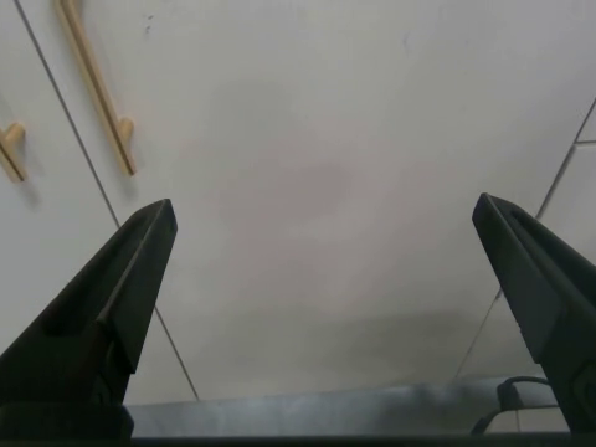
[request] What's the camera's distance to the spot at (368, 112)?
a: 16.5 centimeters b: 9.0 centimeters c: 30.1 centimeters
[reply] c
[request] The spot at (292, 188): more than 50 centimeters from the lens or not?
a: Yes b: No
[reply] b
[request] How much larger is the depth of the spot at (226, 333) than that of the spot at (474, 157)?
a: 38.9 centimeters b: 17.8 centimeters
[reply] b
